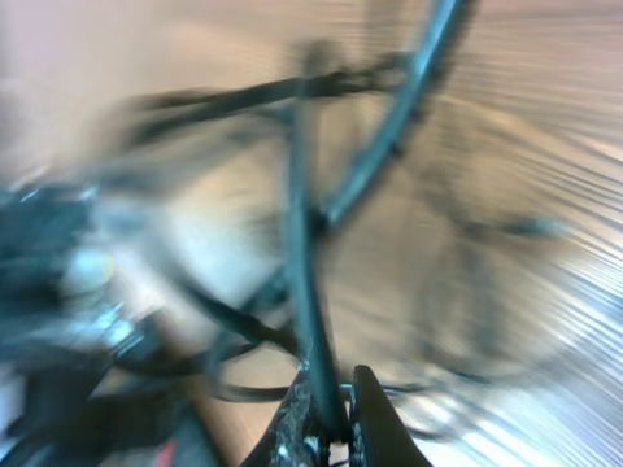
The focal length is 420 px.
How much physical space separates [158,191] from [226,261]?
0.205 meters

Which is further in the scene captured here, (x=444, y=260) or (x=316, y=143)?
(x=316, y=143)

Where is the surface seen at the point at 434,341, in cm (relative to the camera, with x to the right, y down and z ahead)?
(8.2, 7.2, 27.5)

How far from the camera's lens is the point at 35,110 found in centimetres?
79.5

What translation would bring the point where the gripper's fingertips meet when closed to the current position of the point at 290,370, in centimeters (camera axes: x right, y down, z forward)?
(-2.6, 8.4, 27.3)

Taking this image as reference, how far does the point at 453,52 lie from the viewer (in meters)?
0.316

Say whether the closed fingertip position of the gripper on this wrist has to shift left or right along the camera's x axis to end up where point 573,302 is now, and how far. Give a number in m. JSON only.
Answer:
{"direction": "right", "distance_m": 0.136}

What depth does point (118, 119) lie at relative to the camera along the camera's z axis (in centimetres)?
75.2

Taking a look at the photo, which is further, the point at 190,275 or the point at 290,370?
the point at 190,275

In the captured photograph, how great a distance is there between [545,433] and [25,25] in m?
0.899

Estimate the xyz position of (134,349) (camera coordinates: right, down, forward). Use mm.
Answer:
(-208, 137, 516)

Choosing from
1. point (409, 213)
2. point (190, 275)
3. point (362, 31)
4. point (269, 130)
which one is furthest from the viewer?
point (190, 275)

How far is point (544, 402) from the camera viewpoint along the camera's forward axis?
0.220m

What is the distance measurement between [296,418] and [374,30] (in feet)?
1.284

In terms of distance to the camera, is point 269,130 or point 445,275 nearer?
point 445,275

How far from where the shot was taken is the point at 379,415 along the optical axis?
6.9cm

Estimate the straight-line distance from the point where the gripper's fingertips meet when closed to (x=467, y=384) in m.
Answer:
0.191

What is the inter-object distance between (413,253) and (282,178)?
186 millimetres

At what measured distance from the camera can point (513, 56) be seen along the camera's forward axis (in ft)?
0.913

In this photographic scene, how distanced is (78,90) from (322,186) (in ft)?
2.010

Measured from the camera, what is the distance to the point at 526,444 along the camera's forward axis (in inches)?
8.74

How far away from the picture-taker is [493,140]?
27.6 cm

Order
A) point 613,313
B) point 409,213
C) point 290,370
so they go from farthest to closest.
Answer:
point 290,370
point 409,213
point 613,313

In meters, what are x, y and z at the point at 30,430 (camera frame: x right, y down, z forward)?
(-0.211, 0.148, 0.335)

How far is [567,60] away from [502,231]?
0.116m

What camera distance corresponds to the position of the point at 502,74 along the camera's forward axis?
0.923 ft

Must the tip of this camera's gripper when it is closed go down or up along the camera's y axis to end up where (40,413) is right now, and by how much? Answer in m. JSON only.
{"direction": "down", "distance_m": 0.105}
